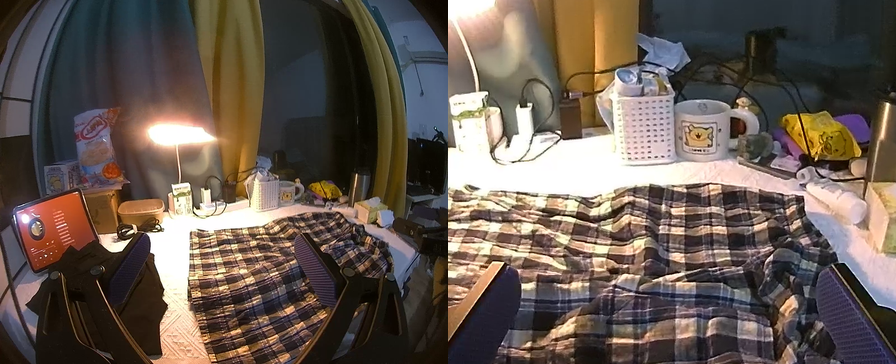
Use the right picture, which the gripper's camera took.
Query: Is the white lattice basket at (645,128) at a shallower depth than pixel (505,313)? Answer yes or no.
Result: No
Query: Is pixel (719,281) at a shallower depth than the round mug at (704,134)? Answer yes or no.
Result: Yes
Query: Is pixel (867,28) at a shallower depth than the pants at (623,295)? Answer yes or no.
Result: No
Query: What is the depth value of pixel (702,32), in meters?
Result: Looking through the camera, pixel (702,32) is about 0.690 meters away.
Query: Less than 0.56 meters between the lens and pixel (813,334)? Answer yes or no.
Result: Yes
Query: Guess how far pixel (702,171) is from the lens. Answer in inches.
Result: The distance between the lens and pixel (702,171) is 23.3 inches.
